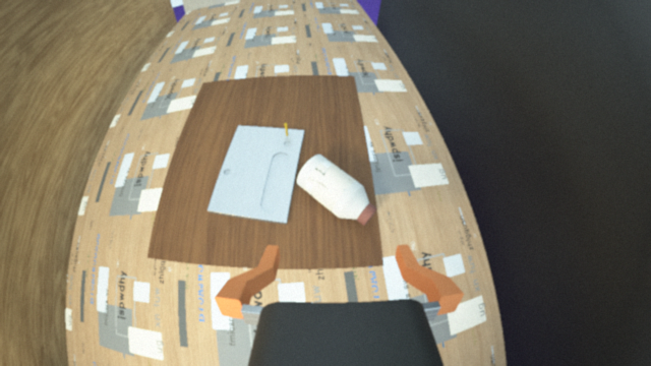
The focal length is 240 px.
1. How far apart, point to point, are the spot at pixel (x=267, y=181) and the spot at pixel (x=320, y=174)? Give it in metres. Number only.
0.097
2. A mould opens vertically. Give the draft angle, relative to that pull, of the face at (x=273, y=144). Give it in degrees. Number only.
90
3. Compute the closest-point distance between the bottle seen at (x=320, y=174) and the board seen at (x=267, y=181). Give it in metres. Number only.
0.011
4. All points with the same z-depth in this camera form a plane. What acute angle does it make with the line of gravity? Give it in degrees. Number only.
61
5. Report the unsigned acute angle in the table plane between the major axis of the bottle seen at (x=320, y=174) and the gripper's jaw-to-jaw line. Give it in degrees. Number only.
41
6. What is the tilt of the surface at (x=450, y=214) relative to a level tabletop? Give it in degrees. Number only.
0
